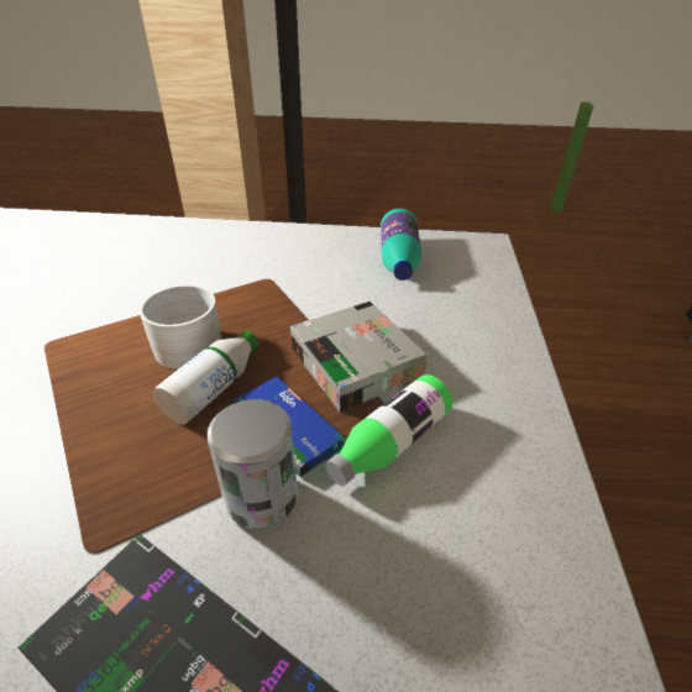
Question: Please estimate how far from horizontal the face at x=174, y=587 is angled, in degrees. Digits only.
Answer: 0

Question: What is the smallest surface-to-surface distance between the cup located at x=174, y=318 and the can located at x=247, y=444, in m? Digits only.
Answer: 0.19

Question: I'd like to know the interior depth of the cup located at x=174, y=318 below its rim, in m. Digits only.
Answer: 0.07

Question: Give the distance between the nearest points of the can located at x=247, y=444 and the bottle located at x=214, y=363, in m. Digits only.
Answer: 0.09

